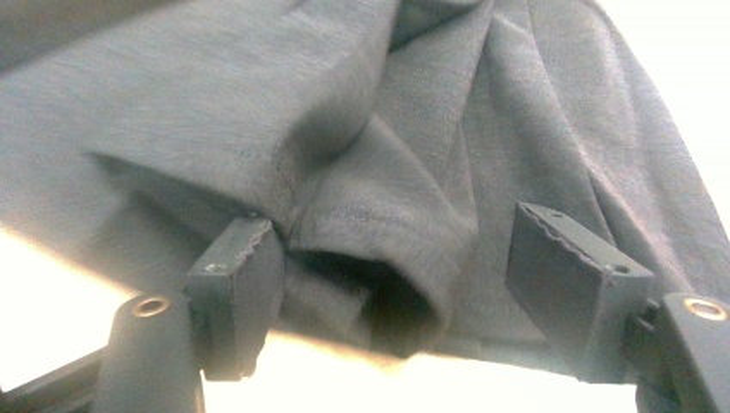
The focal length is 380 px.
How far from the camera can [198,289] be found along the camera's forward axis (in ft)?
0.21

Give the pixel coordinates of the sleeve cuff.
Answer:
(379, 284)
